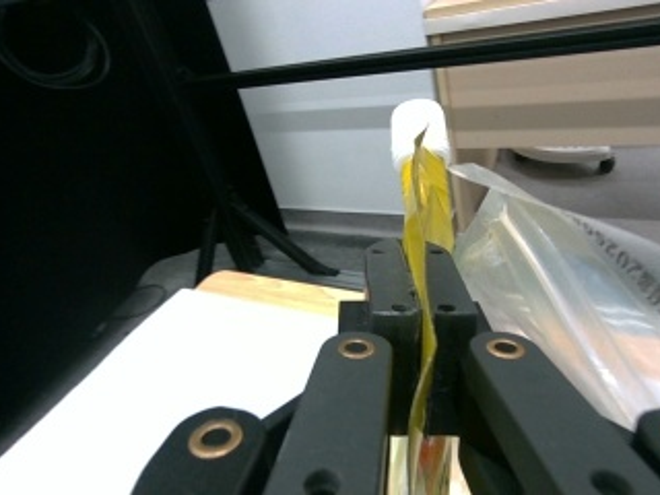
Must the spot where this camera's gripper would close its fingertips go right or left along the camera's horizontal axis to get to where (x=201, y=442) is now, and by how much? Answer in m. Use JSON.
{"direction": "left", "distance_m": 0.033}

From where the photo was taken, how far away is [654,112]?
1062mm

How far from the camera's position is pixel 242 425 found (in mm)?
58

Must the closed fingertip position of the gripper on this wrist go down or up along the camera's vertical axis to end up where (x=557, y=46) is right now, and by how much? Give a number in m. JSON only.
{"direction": "up", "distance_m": 0.382}

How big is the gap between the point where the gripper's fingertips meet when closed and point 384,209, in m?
1.528

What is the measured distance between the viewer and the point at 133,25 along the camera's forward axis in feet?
3.909

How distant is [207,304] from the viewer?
567 mm

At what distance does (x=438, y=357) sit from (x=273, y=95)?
1.570m

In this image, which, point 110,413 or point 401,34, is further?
point 401,34

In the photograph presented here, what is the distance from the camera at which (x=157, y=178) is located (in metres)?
1.521

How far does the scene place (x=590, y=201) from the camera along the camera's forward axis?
4.877 ft

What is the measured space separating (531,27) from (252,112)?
0.949m

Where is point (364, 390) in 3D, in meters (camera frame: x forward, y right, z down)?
(0.061, 0.005, 0.020)

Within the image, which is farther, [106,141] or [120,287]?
[120,287]

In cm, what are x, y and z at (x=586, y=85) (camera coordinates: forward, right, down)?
(110.1, 66.2, -41.8)

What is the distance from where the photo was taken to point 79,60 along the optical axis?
123.0 cm

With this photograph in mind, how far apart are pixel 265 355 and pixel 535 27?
1048 millimetres

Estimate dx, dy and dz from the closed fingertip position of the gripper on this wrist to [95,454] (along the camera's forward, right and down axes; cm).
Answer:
(31.5, -23.1, 18.4)

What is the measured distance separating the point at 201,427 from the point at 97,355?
5.456ft

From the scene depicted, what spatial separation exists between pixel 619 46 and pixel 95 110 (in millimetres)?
1292

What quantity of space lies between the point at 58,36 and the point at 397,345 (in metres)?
1.410

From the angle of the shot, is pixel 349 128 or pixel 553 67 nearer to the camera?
pixel 553 67

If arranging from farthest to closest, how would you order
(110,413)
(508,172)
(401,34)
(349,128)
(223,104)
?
(508,172) > (349,128) > (223,104) > (401,34) > (110,413)

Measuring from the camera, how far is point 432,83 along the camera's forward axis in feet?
4.166

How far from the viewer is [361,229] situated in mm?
1697

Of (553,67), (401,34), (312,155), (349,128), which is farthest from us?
(312,155)

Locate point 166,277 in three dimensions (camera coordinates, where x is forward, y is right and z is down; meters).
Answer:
(1.729, -0.610, 0.113)
